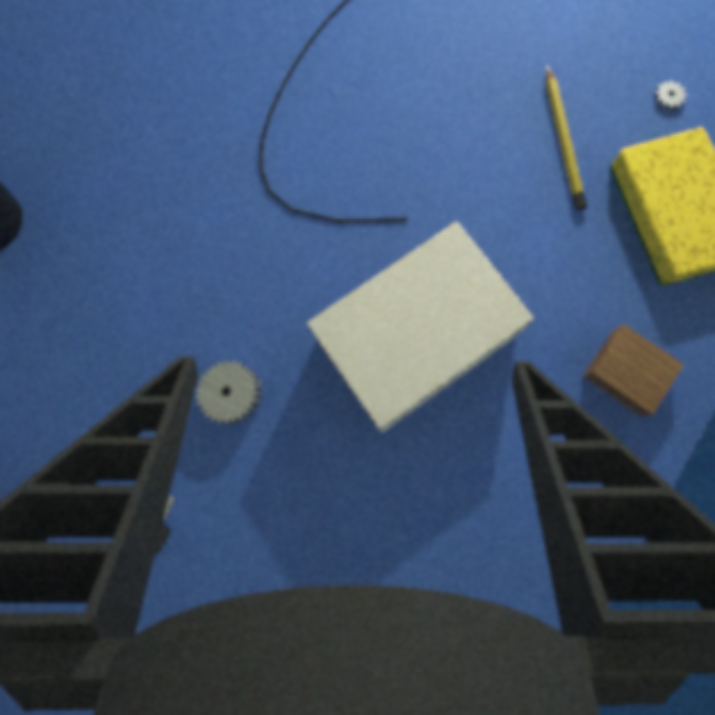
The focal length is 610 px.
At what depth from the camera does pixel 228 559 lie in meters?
0.462

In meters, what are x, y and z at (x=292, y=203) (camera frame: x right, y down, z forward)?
(-0.055, -0.131, 0.503)

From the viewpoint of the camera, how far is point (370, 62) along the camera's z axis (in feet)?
1.707

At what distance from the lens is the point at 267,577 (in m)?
0.458

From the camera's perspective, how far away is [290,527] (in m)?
0.463

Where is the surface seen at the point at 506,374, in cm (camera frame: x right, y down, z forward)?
(11.6, 1.2, 47.0)

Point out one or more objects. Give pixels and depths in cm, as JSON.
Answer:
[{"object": "block", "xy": [634, 370], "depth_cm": 44.1}, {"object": "sponge", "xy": [684, 208], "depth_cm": 45.2}, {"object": "pencil", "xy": [565, 142], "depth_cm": 48.8}, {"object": "gear", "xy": [222, 390], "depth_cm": 46.0}, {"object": "box", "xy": [420, 326], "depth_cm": 41.7}]

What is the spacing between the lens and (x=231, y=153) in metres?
0.514

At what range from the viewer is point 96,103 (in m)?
0.529

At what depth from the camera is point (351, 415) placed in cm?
47.2

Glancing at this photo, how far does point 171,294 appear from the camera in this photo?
19.54 inches
